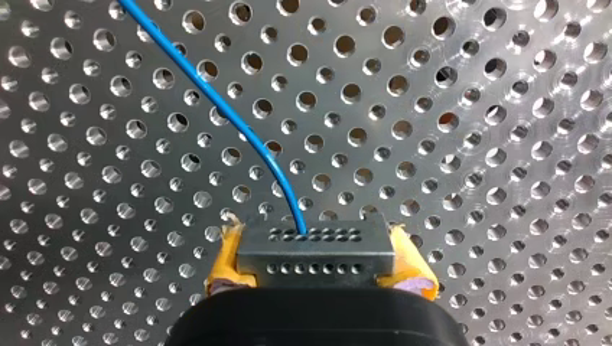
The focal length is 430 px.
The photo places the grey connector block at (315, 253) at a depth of 4.7in.
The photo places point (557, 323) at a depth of 9.4in.
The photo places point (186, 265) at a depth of 9.3in.
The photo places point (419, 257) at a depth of 5.0in.
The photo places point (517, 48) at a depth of 7.1in.
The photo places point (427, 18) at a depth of 6.9in.
